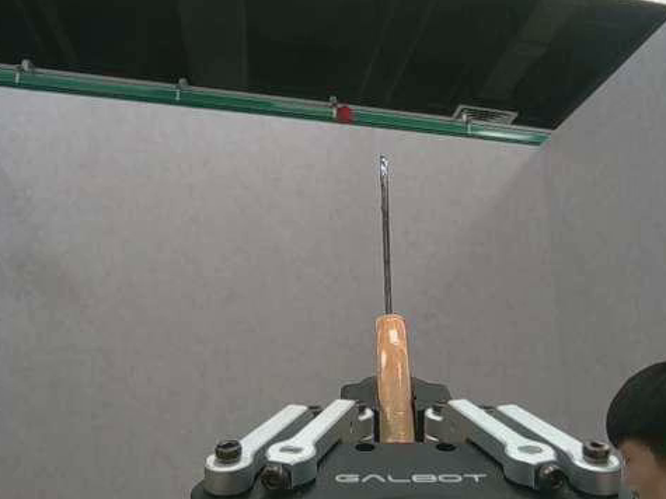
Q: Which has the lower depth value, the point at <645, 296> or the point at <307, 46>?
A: The point at <645, 296>.
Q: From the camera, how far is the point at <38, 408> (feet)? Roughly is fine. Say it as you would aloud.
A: Five feet.
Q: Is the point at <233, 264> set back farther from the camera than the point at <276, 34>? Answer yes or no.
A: No.
